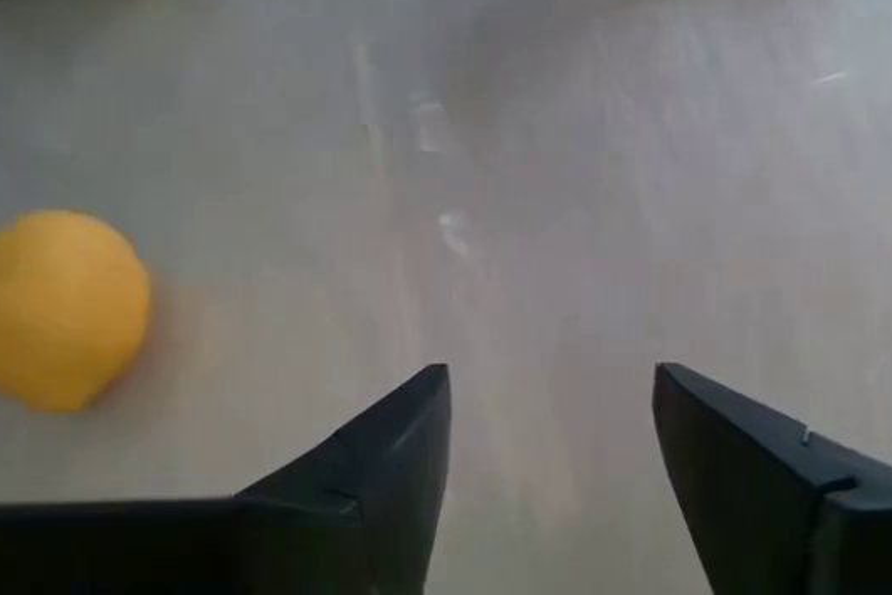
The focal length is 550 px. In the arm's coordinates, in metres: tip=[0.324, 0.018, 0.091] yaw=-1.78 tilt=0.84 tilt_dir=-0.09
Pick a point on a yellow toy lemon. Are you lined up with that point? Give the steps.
Yellow toy lemon: at (57, 278)
Where the gripper would land, going straight down: (576, 467)
Error right in the picture ≈ -0.183 m
Error up in the picture ≈ 0.059 m
Picture right, in the arm's axes = (cos(yaw), sin(yaw)) = (cos(-1.78), sin(-1.78)) = (-0.208, -0.978)
Picture up, in the arm's axes = (-sin(yaw), cos(yaw)) = (0.978, -0.208)
Move = error right · picture right + error up · picture up = -0.183 · (-0.208, -0.978) + 0.059 · (0.978, -0.208) = (0.096, 0.167) m
New position = tip + move = (0.324, 0.018) + (0.096, 0.167) = (0.420, 0.185) m
Length of the move = √(0.096² + 0.167²) = 0.193 m
Lined up (within 0.02 m)? 0.193 ≥ 0.02, so no
